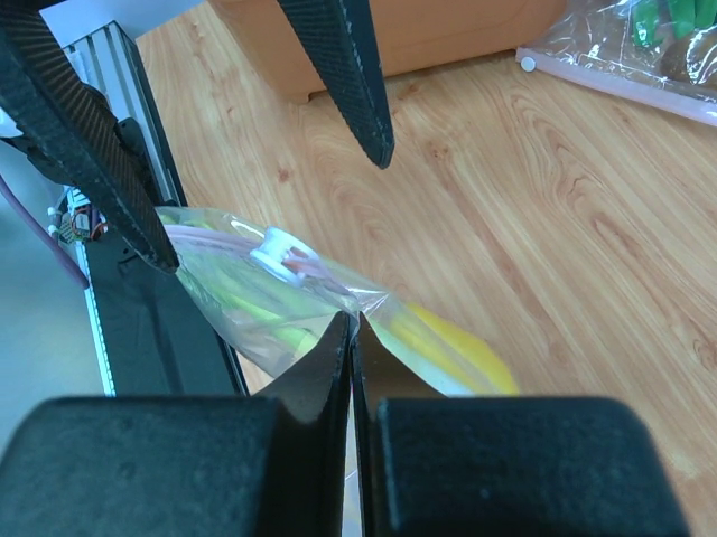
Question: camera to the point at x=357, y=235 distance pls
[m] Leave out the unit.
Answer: 0.438

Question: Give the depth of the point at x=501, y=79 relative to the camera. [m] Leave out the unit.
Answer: 0.465

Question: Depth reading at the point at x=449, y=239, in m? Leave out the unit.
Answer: 0.415

